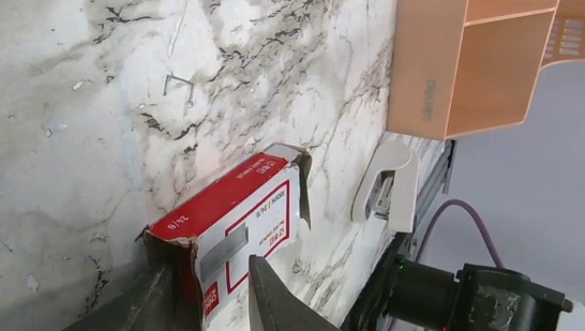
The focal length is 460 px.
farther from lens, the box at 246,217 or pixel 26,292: the box at 246,217
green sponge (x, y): can't see any green sponge
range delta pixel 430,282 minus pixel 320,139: 21.7 centimeters
